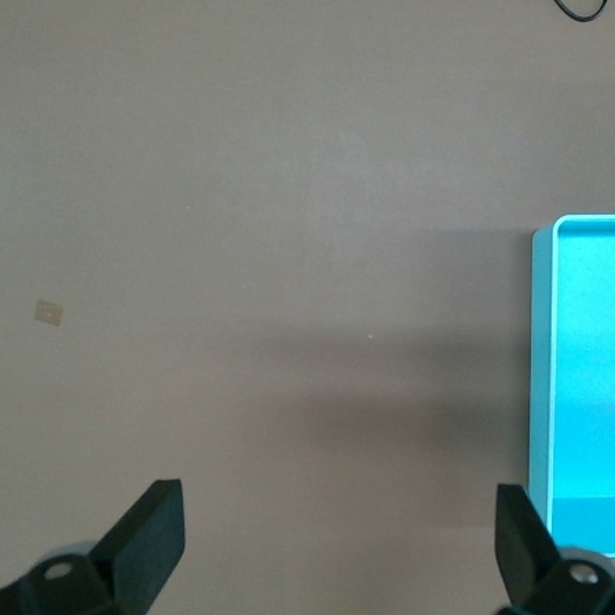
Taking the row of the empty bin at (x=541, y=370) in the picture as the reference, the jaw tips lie below it.
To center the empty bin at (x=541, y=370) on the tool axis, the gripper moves 6.9 inches right and 1.9 inches down.
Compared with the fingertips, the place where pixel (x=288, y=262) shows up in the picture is higher.
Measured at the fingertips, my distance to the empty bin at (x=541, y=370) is 15.9 inches.
